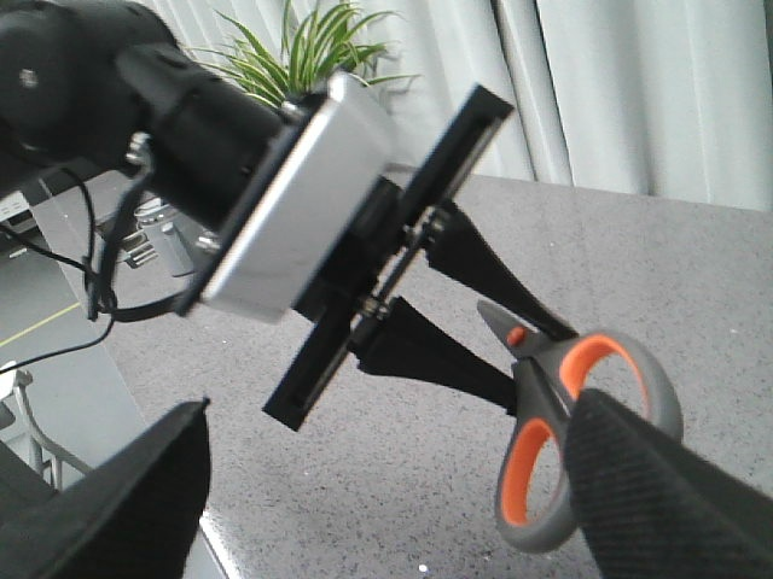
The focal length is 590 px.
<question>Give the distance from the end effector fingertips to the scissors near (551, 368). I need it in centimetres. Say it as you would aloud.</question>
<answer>Thirteen centimetres.</answer>
